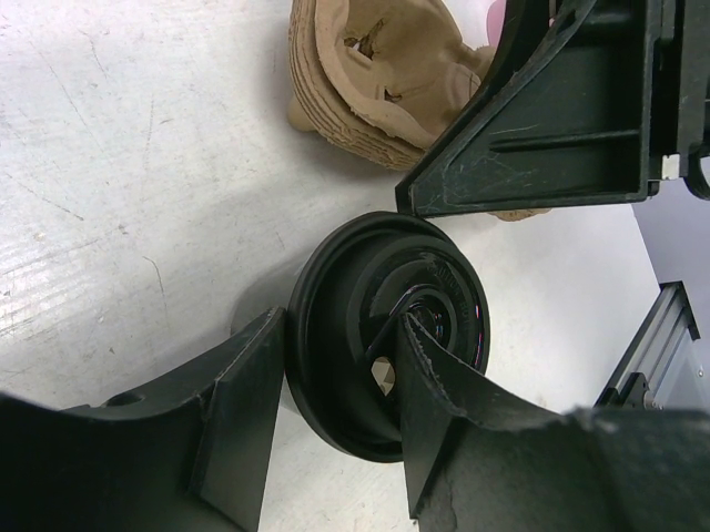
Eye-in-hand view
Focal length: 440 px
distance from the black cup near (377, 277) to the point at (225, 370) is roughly 2.4 inches
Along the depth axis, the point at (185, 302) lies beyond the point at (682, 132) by 2.4 inches.
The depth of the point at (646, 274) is 21.9 inches.
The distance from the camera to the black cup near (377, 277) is 5.5 inches.
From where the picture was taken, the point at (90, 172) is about 7.5 inches away.
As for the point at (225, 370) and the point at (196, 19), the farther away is the point at (196, 19).
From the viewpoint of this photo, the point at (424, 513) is 3.1 inches away.
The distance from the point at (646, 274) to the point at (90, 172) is 24.3 inches.
